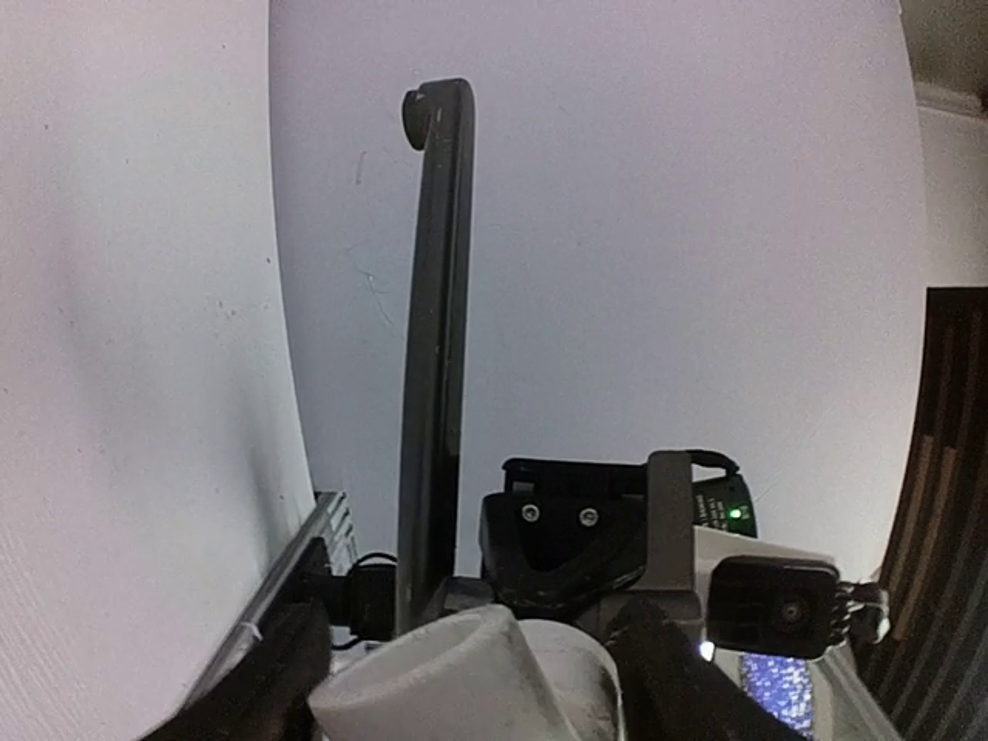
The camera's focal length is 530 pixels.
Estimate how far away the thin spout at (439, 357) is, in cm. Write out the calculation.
Actual size ≈ 1.7 cm
Edges: (406, 356), (464, 358)
Size in pixels = √((464 - 406)² + (358 - 356)²) = 58 px
Distance = focal length × actual size / size in pixels = 530 × 1.7 / 58 = 15.5 cm
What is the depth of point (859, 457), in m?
0.682
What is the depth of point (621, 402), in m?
0.679
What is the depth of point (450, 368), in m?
0.151
